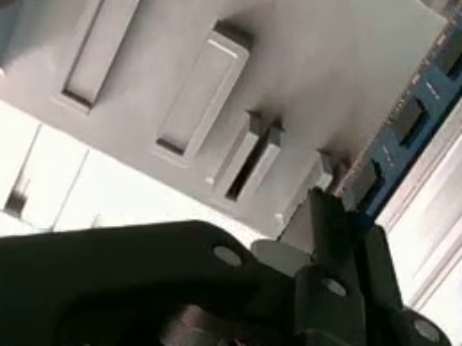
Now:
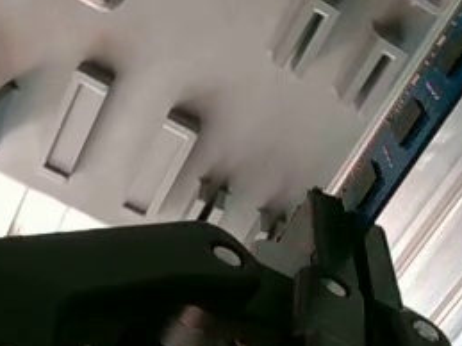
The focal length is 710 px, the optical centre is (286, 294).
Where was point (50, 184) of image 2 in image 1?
[69, 116]
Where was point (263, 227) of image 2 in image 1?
[325, 169]
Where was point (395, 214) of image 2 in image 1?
out of view
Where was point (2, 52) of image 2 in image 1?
out of view
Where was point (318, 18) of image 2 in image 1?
out of view
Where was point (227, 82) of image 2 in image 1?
out of view
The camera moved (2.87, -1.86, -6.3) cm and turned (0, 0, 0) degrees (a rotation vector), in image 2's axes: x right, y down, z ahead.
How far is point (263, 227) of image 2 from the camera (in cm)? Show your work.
In image 1: (325, 169)
Lens distortion: small
Corrected for the turn = (325, 169) rotated by (0, 0, 0) degrees = (325, 169)
Parallax in x = 325 - 263 = 62 px
Pixels from centre = 325 - 286 = 39 px
Depth = (focal length * move right - pixels from centre * move ahead) / parallax = (710 * 2.87 - 39 * (-6.3)) / 62 = (2037.7 - (-245.7)) / 62 = 2283.4 / 62 = 36.8 cm
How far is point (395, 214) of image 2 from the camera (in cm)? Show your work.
In image 1: out of view, so can't triangulate
Estimated depth ~ 38.8 cm
